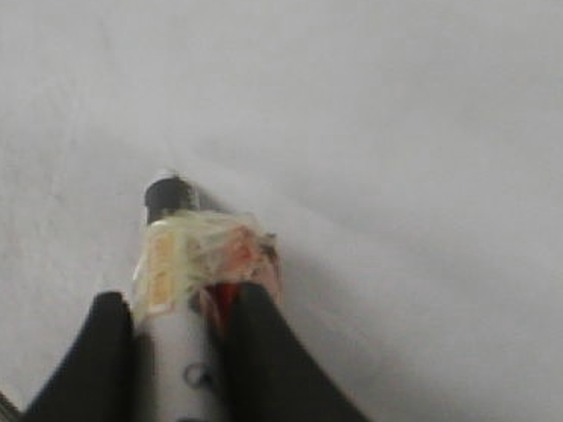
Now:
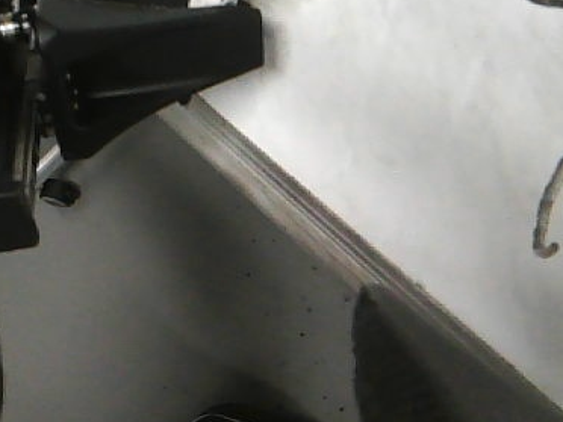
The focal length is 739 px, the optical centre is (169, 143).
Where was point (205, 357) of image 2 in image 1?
out of view
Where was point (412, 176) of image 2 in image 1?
hidden
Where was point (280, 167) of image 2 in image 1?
out of view
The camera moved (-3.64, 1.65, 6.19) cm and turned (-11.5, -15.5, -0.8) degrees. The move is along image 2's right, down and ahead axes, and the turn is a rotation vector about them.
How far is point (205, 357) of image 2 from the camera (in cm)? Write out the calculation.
In image 1: out of view, so can't triangulate
Depth by eye ≈ 123.6 cm
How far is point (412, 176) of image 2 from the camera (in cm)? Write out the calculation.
In image 1: hidden, so can't triangulate
Depth by eye ≈ 23.0 cm
